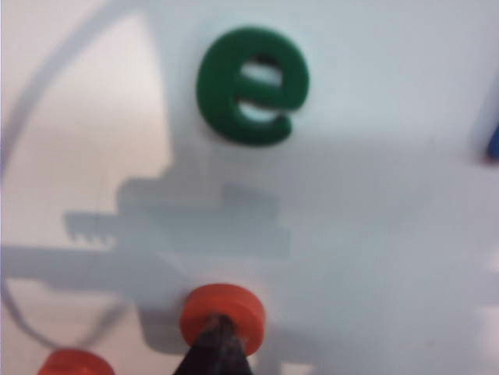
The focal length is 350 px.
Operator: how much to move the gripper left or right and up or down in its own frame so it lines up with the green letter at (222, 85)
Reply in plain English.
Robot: The in-plane displacement from the gripper axis to the green letter at (222, 85) amounts to 0.2 cm to the right and 6.0 cm up.
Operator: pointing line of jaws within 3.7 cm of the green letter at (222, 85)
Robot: No.
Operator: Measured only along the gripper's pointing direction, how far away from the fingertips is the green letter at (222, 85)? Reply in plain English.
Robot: Projected onto the approach axis, the distance from the fingertips to the green letter at (222, 85) comes to 1.6 cm.
